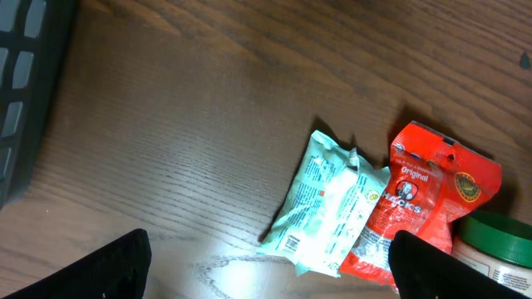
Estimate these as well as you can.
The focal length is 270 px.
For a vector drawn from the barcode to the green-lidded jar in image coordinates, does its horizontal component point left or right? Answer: right
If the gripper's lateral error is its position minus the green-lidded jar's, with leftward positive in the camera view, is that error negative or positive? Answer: positive
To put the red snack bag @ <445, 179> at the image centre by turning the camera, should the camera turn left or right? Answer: right
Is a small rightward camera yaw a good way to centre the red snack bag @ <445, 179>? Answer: yes
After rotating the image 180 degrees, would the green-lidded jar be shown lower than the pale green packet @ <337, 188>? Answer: no
